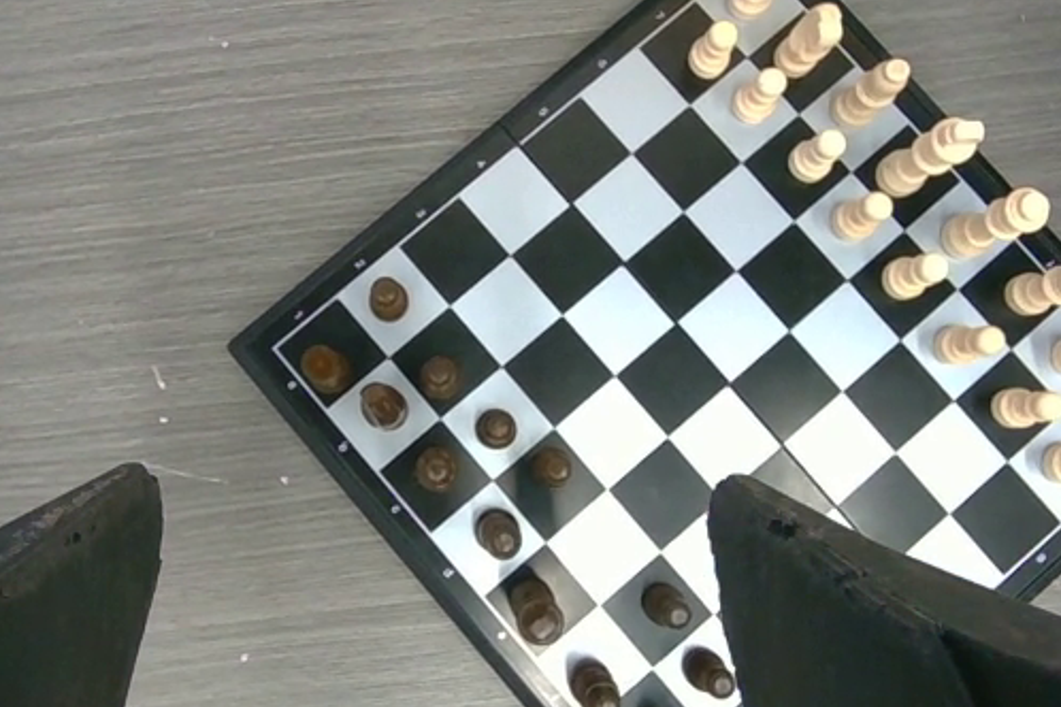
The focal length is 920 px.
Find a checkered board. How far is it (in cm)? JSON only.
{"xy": [650, 307], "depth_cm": 36.4}
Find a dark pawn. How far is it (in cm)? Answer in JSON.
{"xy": [595, 686], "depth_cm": 32.2}
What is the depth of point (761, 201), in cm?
36.8
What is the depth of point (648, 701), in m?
0.351
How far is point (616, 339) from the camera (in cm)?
36.3
